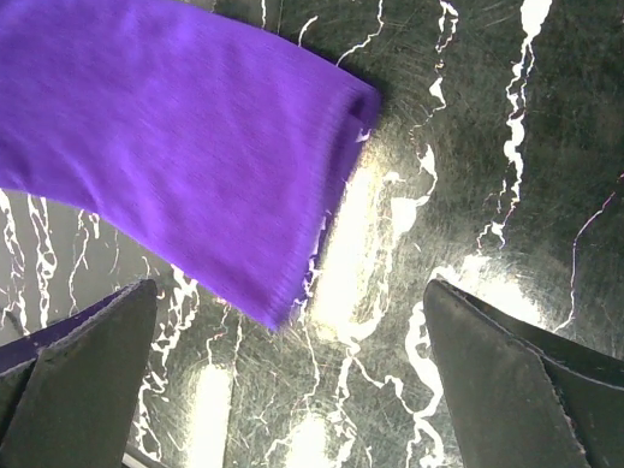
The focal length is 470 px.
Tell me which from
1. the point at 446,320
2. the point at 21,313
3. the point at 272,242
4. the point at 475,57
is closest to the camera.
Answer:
the point at 446,320

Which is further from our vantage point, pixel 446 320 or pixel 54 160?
pixel 54 160

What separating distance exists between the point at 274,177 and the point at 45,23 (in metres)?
0.166

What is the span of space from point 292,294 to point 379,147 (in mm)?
100

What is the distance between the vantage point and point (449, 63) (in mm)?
219

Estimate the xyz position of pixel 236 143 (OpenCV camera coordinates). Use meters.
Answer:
(-0.044, -0.052, 0.269)

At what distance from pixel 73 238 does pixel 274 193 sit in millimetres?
205

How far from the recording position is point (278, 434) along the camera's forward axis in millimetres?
314

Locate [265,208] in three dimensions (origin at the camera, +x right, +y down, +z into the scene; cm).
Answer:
(-2.7, -1.5, 27.1)

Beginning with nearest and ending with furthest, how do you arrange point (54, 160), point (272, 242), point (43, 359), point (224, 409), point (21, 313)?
point (43, 359) → point (272, 242) → point (54, 160) → point (224, 409) → point (21, 313)

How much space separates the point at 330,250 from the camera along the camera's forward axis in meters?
0.268

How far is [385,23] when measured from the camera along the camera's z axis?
0.229 meters

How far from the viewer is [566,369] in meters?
0.079

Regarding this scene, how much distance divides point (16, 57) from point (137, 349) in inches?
9.37

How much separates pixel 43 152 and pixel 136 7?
0.368 ft

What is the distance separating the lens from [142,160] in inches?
11.61

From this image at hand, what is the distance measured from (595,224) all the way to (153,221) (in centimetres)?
24.5

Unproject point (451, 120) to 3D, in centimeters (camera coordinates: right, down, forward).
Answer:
(6.6, -5.3, 22.4)

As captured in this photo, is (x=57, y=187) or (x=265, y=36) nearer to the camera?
(x=265, y=36)

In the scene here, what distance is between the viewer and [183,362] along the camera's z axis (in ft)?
1.126

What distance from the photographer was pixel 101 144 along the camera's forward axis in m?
0.298

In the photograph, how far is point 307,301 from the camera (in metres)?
0.282

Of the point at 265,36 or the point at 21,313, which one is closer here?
the point at 265,36
